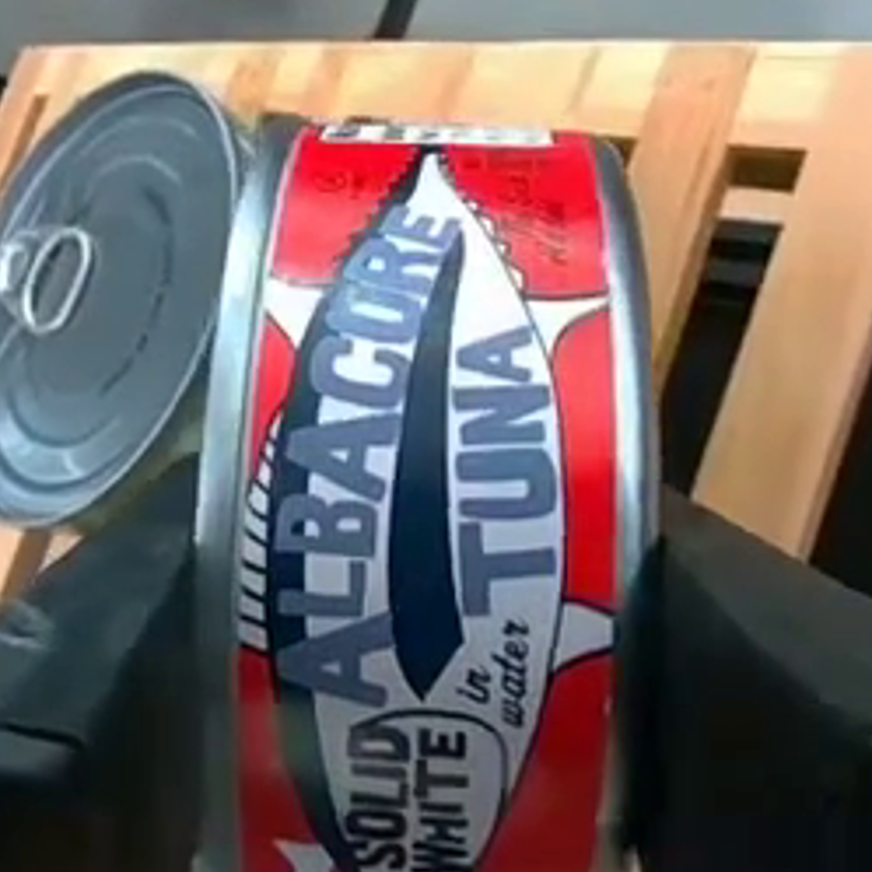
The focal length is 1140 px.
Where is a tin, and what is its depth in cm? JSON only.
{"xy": [428, 464], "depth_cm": 8.4}
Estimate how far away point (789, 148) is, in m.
0.153
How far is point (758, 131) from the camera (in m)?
0.157
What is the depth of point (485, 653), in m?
0.083
